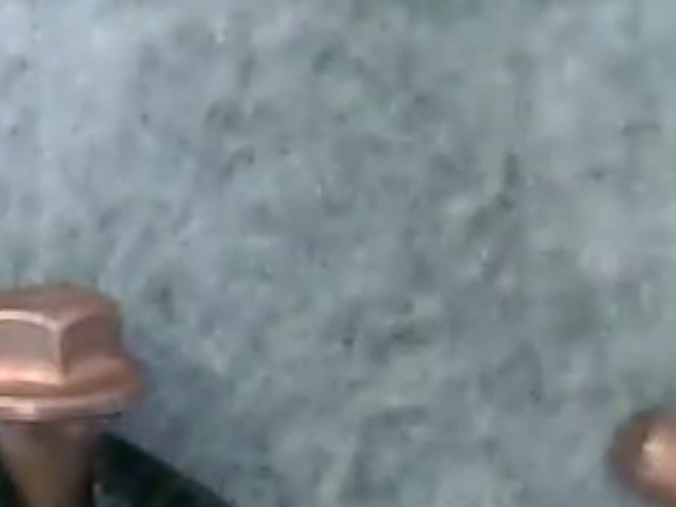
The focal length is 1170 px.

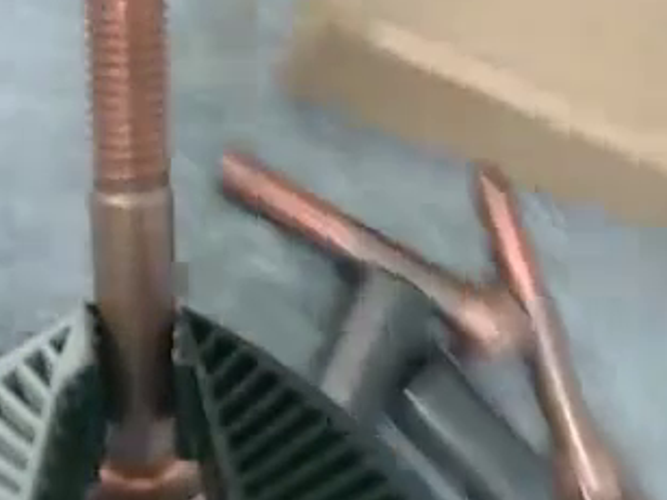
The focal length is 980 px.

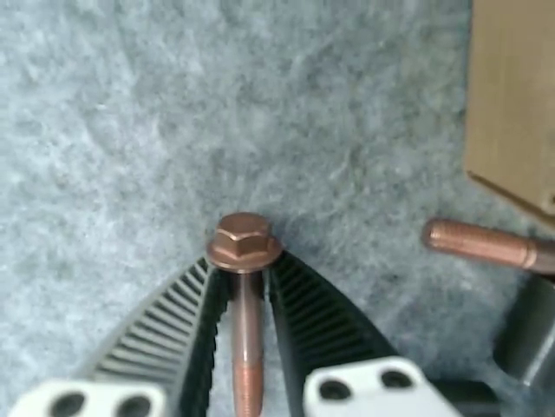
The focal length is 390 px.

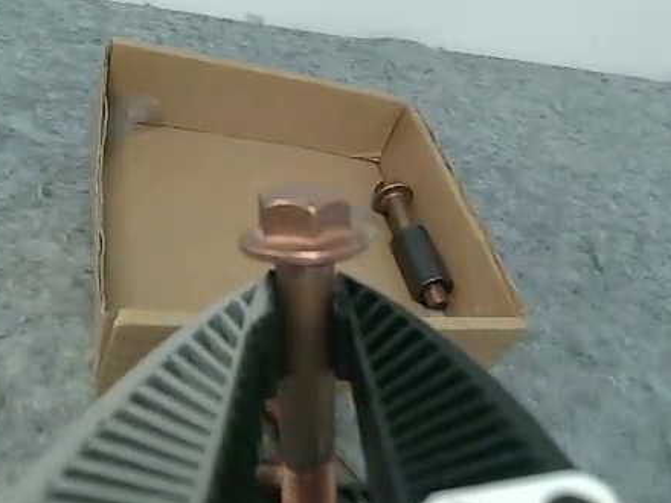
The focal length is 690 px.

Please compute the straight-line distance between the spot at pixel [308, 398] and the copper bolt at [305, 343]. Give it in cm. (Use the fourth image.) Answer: distance from the spot at pixel [308, 398] to the copper bolt at [305, 343] is roughly 1.2 cm
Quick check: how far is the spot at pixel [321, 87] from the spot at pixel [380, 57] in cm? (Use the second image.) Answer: The segment joining the spot at pixel [321, 87] and the spot at pixel [380, 57] has a length of 2.2 cm.
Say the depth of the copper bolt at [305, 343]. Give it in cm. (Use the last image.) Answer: The copper bolt at [305, 343] is at a depth of 13.3 cm.
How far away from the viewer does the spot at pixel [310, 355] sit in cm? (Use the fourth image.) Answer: The picture puts the spot at pixel [310, 355] at a depth of 13.4 cm.
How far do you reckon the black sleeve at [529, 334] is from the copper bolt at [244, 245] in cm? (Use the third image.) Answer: From the black sleeve at [529, 334] to the copper bolt at [244, 245] it is 8.9 cm.
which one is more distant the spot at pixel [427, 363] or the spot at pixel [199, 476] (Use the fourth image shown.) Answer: Comparing the spot at pixel [427, 363] with the spot at pixel [199, 476], the object at greater depth is the spot at pixel [427, 363].
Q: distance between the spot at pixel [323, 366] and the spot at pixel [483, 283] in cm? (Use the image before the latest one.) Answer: The distance of the spot at pixel [323, 366] from the spot at pixel [483, 283] is about 7.1 cm.
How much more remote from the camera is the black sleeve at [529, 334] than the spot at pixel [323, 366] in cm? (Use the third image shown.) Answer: Taking the spot at pixel [323, 366] as the reference, the black sleeve at [529, 334] is farther away by 3.4 cm.
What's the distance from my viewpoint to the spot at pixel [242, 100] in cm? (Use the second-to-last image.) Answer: The spot at pixel [242, 100] sits 10.8 cm from the camera.
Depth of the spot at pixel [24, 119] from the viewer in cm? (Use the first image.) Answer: Measured from the camera, the spot at pixel [24, 119] is 11.9 cm away.
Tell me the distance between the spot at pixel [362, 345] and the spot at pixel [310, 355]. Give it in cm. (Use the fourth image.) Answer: As the crow flies, the spot at pixel [362, 345] to the spot at pixel [310, 355] is 1.9 cm.
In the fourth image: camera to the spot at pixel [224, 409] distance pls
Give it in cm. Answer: The picture puts the spot at pixel [224, 409] at a depth of 10.0 cm.
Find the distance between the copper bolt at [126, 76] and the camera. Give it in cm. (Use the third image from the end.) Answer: The copper bolt at [126, 76] lies at roughly 11.6 cm from the camera.
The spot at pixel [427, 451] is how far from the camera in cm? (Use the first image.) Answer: The camera sees the spot at pixel [427, 451] at a depth of 13.3 cm.
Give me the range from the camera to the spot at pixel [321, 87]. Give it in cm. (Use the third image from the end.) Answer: The spot at pixel [321, 87] lies at roughly 19.9 cm from the camera.
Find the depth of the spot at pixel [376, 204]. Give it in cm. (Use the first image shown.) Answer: From the look of it, the spot at pixel [376, 204] is 13.0 cm from the camera.
